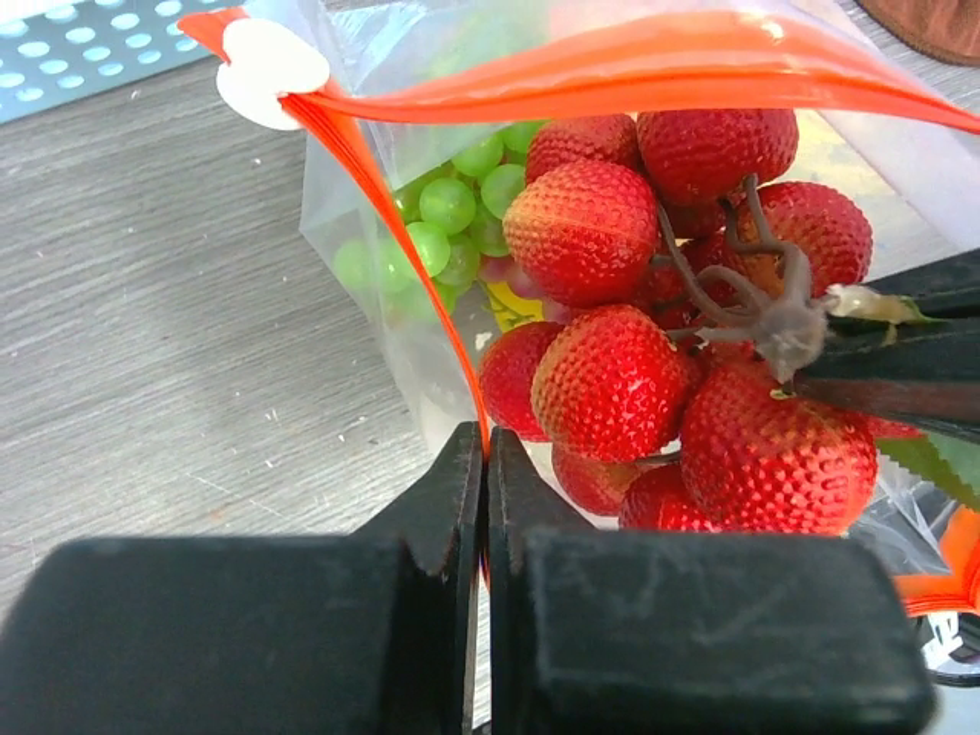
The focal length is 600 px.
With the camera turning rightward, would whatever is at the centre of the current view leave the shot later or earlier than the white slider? later
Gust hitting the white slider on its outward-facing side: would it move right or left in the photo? right
